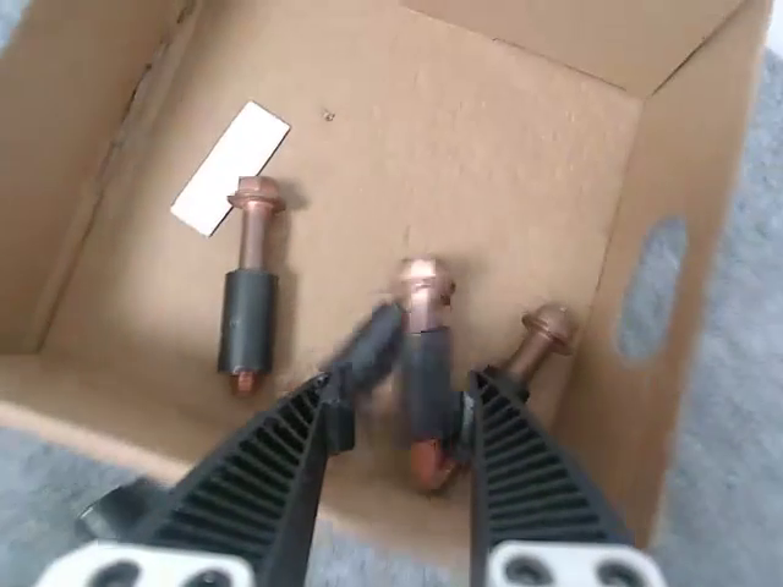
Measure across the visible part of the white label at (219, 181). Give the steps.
Real size ~ 5.1 cm
Edge pixels: (188, 224), (269, 114)
Apparent size = sqrt((269 - 188)**2 + (224 - 114)**2) = 137 px
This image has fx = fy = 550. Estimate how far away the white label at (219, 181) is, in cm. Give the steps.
Distance = focal length * real size / apparent size = 550 * 5.1 / 137 = 20.5 cm
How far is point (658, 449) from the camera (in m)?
0.147
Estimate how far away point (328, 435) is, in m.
0.120
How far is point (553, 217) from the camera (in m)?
0.214
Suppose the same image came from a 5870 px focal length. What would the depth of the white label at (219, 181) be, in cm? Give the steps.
Distance = focal length * real size / apparent size = 5870 * 5.1 / 137 = 218.5 cm
